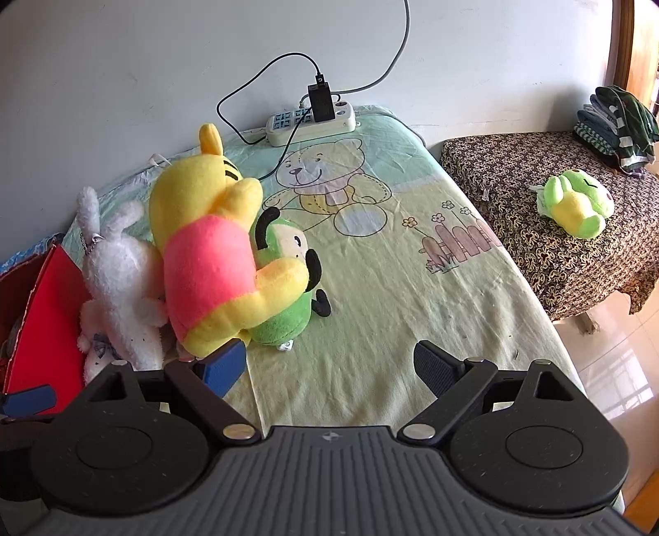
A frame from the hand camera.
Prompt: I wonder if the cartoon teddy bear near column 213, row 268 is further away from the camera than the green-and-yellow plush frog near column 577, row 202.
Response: nope

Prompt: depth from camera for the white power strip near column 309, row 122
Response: approx. 19.8 in

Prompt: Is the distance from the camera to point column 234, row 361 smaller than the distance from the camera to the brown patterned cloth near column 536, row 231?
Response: yep

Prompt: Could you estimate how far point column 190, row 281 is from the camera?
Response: approx. 7.3 in

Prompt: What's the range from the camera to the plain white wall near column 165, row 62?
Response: approx. 17.1 in

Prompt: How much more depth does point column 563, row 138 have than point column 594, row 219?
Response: approx. 11.7 in

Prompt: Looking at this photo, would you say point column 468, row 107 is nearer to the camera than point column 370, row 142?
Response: nope

